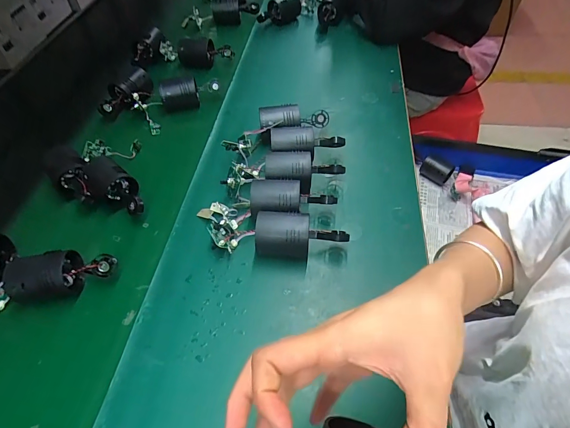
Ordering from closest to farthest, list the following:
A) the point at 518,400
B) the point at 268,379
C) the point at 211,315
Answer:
the point at 268,379
the point at 518,400
the point at 211,315

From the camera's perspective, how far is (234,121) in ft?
2.068

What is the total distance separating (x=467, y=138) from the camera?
1.141 m

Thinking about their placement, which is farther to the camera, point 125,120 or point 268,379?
point 125,120

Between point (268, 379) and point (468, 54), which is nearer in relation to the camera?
point (268, 379)

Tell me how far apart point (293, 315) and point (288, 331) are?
0.019 metres

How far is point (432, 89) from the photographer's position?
1.019m

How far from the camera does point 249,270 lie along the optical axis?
44.2cm

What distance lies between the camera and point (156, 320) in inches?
16.00

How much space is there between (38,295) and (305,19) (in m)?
0.883

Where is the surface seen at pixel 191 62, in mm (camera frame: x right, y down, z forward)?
(-214, -344, 781)

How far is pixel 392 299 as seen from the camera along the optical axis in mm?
203

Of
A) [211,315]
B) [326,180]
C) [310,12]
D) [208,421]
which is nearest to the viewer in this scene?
[208,421]

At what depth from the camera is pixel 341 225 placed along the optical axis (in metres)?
0.479

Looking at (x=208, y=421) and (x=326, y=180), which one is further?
(x=326, y=180)

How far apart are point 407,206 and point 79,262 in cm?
45.3

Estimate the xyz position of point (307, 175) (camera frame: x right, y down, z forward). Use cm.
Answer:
(3.3, -5.5, 49.1)

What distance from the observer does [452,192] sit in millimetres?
839

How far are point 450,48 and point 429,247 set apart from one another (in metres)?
0.588

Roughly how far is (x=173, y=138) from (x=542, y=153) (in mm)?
859

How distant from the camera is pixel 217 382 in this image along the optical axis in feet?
1.175

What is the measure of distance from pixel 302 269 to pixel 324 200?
0.096 metres

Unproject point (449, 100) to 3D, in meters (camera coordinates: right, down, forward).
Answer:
(0.514, -0.353, 1.075)
